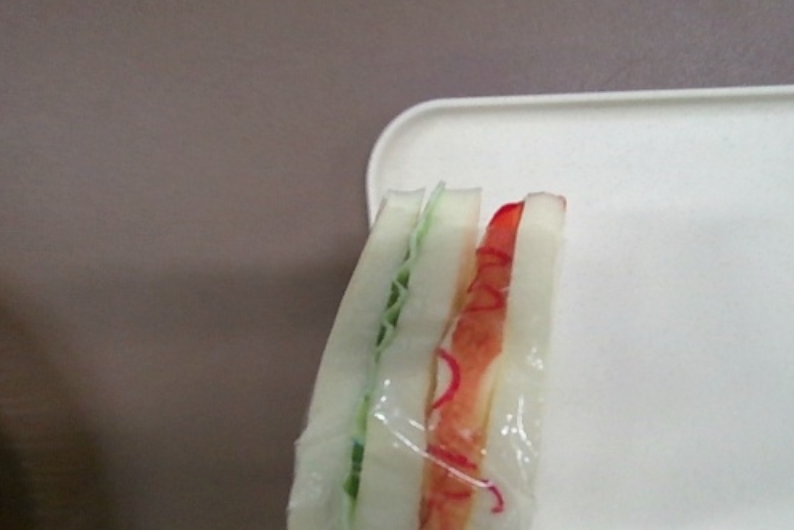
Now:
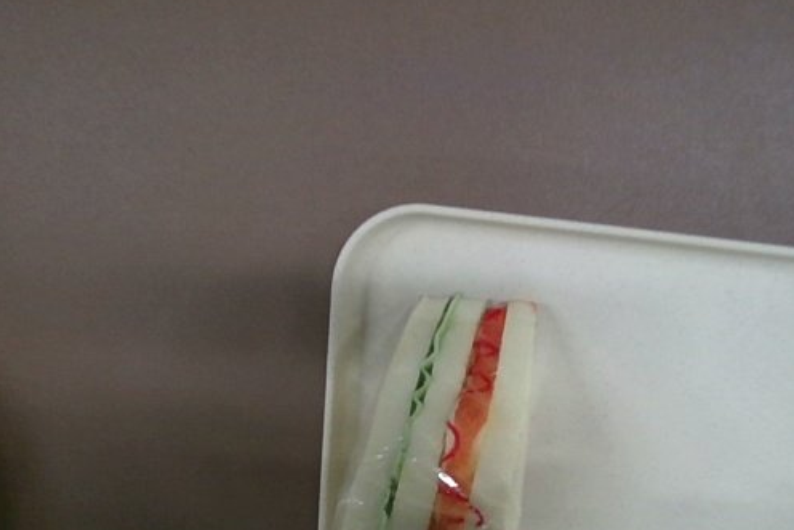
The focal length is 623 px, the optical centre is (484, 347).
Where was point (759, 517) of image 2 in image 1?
[777, 341]
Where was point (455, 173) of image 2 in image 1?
[462, 68]
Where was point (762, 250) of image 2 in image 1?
[750, 94]
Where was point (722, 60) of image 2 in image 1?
out of view
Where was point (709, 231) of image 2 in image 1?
[701, 85]
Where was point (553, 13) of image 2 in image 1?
out of view
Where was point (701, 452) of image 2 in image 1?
[719, 290]
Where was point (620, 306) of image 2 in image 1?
[629, 168]
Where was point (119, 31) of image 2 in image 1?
out of view
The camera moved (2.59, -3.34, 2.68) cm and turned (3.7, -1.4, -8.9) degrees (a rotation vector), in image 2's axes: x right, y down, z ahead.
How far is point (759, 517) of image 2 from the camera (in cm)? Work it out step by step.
In image 1: (777, 341)
Lens distortion: small
With the camera's turn undone = (777, 341) rotated by (-3.7, 1.4, 8.9) degrees = (791, 429)
Parallax in y = 429 - 517 = -88 px
Pixels from centre = 429 - 347 = 82 px
Depth = (focal length × move down - pixels from centre × move ahead) / parallax = (623 × (-3.34) - 82 × 2.68) / (-88) = (-2080.82 - 219.76) / (-88) = -2300.58 / (-88) = 26.1 cm
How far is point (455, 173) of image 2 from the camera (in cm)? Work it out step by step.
In image 1: (462, 68)
Lens distortion: small
With the camera's turn undone = (462, 68) rotated by (-3.7, 1.4, 8.9) degrees = (517, 116)
Parallax in x = 517 - 455 = 62 px
Pixels from centre = 517 - 484 = 33 px
Depth = (focal length × move right - pixels from centre × move ahead) / parallax = (623 × 2.59 - 33 × 2.68) / 62 = (1613.57 - 88.44) / 62 = 1525.13 / 62 = 24.6 cm
